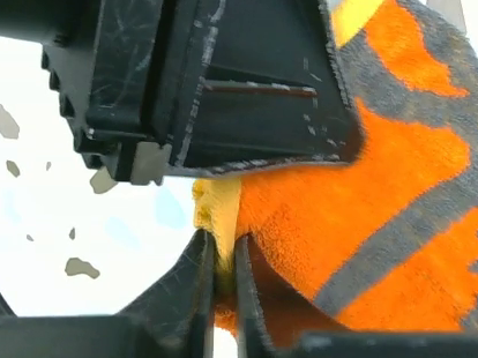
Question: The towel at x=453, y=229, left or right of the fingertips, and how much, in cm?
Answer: 7.7 cm right.

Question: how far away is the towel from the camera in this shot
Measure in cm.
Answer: Approximately 15.3 cm.

